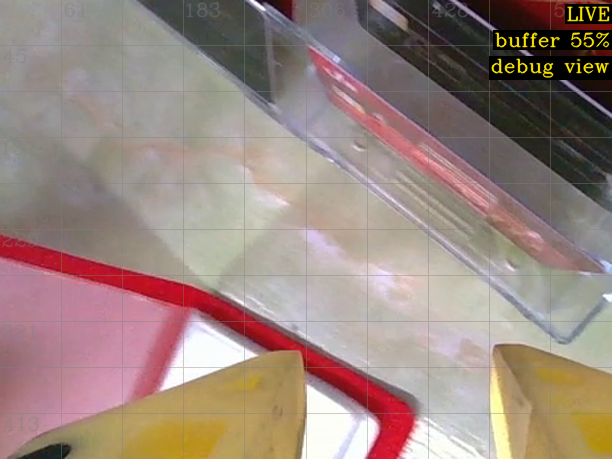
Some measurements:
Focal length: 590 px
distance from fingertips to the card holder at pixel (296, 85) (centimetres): 12.1
